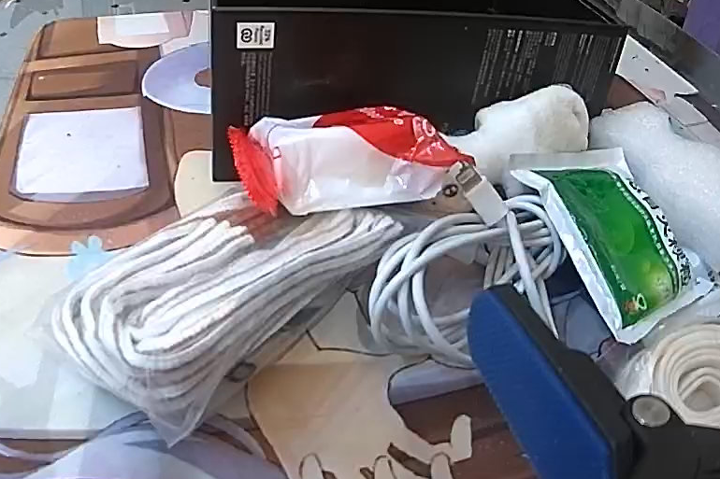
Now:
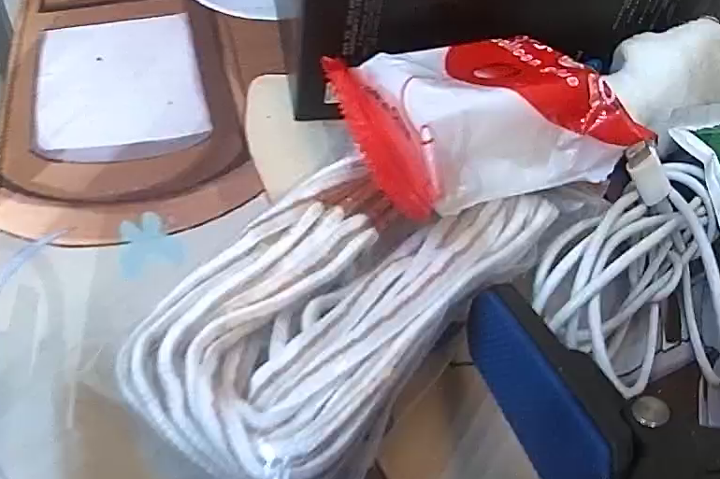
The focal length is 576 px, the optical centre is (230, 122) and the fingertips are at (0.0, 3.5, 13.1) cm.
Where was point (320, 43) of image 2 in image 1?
[226, 116]
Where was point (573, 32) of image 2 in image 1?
[439, 105]
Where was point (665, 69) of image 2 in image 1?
[513, 126]
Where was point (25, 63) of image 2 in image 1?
[11, 135]
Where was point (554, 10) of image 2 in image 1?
[419, 88]
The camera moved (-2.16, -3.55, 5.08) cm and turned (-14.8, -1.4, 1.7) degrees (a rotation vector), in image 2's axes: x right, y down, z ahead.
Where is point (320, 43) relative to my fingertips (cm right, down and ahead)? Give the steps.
In image 1: (226, 116)
Lens distortion: small
With the camera's turn undone = (226, 116) rotated by (14.8, 1.4, -1.7) degrees = (238, -37)
Disparity in x = 238 - 320 = -82 px
Pixels from centre = 238 - 230 = 8 px
Depth = (focal length × move right - pixels from centre × move ahead) / disparity = (576 × (-2.16) - 8 × 5.08) / (-82) = (-1244.16 - 40.64) / (-82) = -1284.8 / (-82) = 15.7 cm
Right of the camera = (x - centre x) × depth / focal length = (320 - 230) × 15.7 / 576 = 2.5 cm
Down from the camera = (y - centre y) × depth / focal length = (43 - 122) × 15.7 / 576 = -2.2 cm
From the fingertips = (right, down, depth) - fingertips = (2.5, -2.2, 15.7) - (0.0, 3.5, 13.1) = (2.5, -5.7, 2.6) cm
Between the fingers? no
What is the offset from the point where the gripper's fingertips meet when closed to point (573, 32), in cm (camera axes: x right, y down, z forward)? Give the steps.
In image 1: (439, 105)
Lens distortion: too large to triangulate
Depth by eye ≈ 15.1 cm
Right of the camera ≈ 10.4 cm
Down from the camera ≈ -2.7 cm
From the fingertips = (right, down, depth) - fingertips = (10.4, -2.7, 15.1) - (0.0, 3.5, 13.1) = (10.4, -6.2, 2.0) cm
Between the fingers? no
